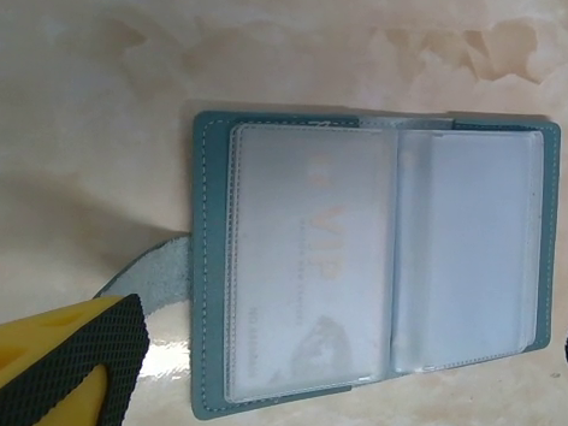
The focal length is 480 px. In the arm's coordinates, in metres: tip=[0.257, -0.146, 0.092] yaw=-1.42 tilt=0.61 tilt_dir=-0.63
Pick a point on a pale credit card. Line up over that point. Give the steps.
Pale credit card: at (308, 256)
Going straight down, the gripper lands at: (264, 247)
Error right in the image ≈ 0.015 m
Error up in the image ≈ -0.005 m
Image right, in the arm's axes = (cos(yaw), sin(yaw)) = (cos(-1.42), sin(-1.42)) = (0.150, -0.989)
Image up, in the arm's axes = (-sin(yaw), cos(yaw)) = (0.989, 0.150)
Move = error right × image right + error up × image up = 0.015 × (0.150, -0.989) + (-0.005) × (0.989, 0.150) = (-0.003, -0.016) m
New position = tip + move = (0.257, -0.146) + (-0.003, -0.016) = (0.254, -0.162) m
Length of the move = √((-0.003)² + (-0.016)²) = 0.016 m
Lined up before moving (within 0.02 m)? 0.016 < 0.02, so yes
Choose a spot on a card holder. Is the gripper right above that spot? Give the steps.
Card holder: at (374, 262)
Going straight down, the gripper lands at: (264, 247)
Error right in the image ≈ 0.041 m
Error up in the image ≈ -0.010 m
Image right, in the arm's axes = (cos(yaw), sin(yaw)) = (cos(-1.42), sin(-1.42)) = (0.150, -0.989)
Image up, in the arm's axes = (-sin(yaw), cos(yaw)) = (0.989, 0.150)
Move = error right × image right + error up × image up = 0.041 × (0.150, -0.989) + (-0.010) × (0.989, 0.150) = (-0.004, -0.042) m
New position = tip + move = (0.257, -0.146) + (-0.004, -0.042) = (0.253, -0.188) m
Length of the move = √((-0.004)² + (-0.042)²) = 0.042 m
Lined up (within 0.02 m)? 0.042 ≥ 0.02, so no
